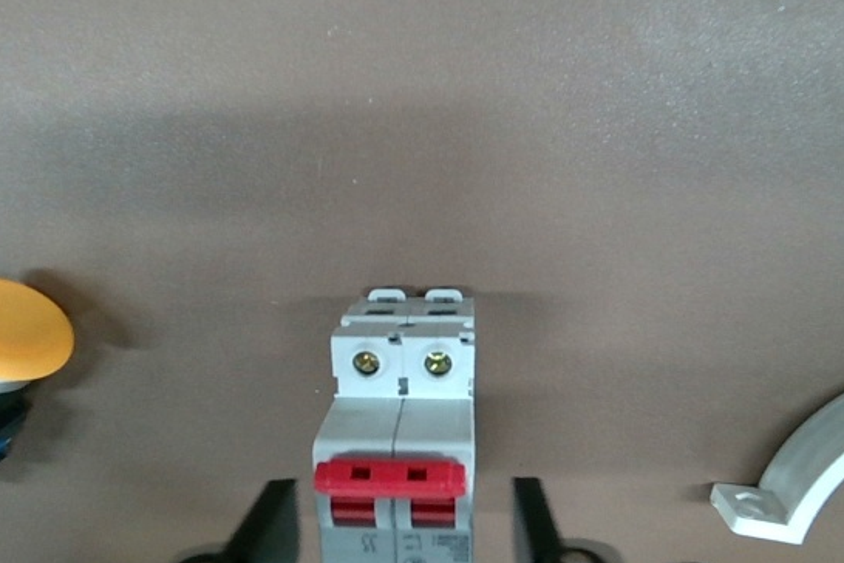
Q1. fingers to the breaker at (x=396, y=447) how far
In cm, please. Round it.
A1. 4cm in a straight line.

